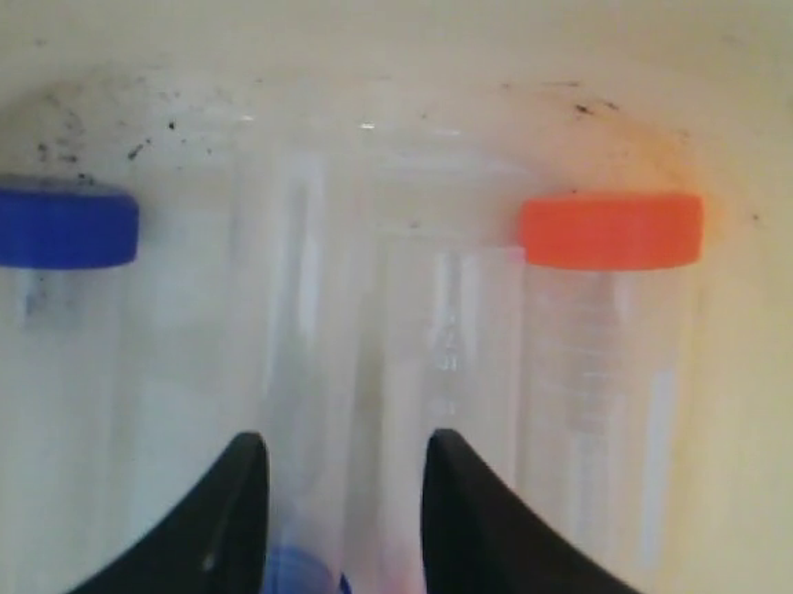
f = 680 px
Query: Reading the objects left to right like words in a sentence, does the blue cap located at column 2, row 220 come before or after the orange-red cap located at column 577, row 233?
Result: Before
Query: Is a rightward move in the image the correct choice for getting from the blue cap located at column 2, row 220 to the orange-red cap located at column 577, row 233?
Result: Yes
